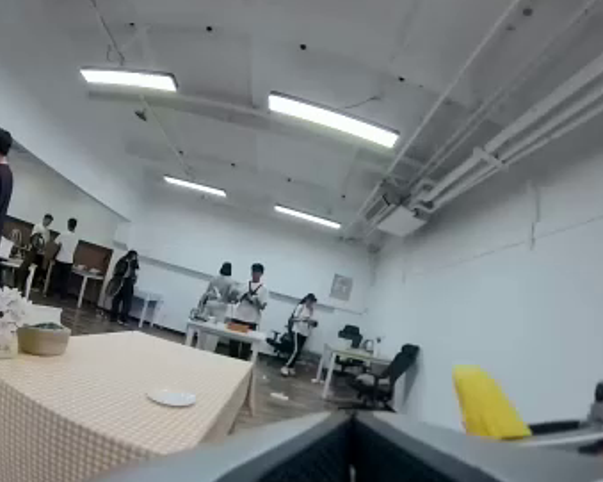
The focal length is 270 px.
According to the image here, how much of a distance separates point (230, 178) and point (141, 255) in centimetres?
271.6

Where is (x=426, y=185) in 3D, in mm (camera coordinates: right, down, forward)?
(1575, -746, 3217)

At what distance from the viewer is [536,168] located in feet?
6.566

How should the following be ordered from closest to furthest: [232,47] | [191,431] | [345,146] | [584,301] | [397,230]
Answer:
1. [191,431]
2. [584,301]
3. [232,47]
4. [345,146]
5. [397,230]

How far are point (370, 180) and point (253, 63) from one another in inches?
96.70

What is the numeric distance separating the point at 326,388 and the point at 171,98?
15.626ft

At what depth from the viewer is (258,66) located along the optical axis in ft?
9.753

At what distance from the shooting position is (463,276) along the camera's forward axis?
271.8 centimetres

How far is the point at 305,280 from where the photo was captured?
595.6cm

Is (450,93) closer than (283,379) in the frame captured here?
Yes

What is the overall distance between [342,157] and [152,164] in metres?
3.970

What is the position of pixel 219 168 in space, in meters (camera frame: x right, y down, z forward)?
(-1.619, -1.448, 5.290)

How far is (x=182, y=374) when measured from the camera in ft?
3.356

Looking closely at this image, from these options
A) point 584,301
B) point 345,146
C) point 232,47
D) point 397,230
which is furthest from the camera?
point 397,230

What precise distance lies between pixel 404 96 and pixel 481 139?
1.059m

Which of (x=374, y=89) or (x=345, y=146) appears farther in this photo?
(x=345, y=146)

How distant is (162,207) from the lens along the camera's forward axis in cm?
616.9

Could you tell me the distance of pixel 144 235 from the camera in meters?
5.971

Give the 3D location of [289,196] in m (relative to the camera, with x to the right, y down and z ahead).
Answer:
(-0.262, -0.916, 5.566)

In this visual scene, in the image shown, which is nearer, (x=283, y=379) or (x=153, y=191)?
(x=283, y=379)

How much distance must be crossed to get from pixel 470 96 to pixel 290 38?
1943 millimetres

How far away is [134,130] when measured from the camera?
457.8 cm

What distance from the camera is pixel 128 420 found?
1.740 feet
